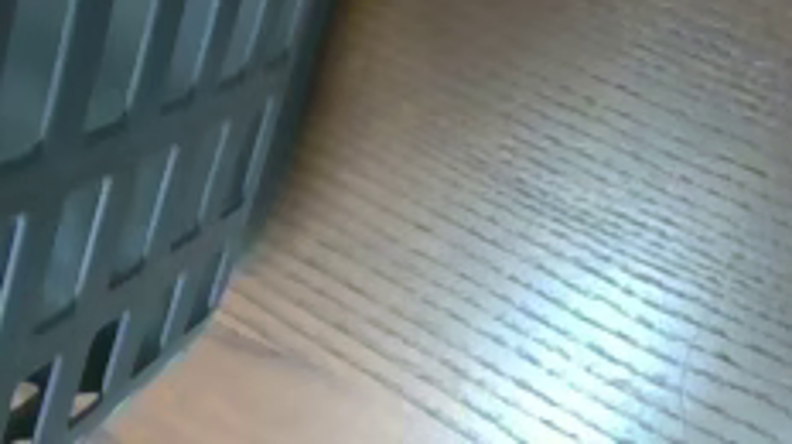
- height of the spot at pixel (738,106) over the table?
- About 0.0 centimeters.
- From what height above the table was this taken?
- About 26.8 centimeters.
